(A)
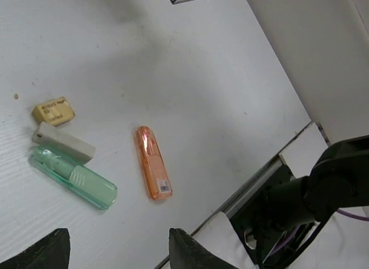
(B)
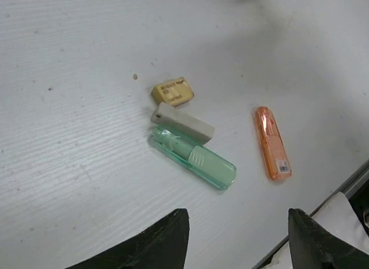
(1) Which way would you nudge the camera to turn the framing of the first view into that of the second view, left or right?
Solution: left
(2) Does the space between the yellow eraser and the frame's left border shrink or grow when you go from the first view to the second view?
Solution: grow
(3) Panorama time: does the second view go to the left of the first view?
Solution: yes
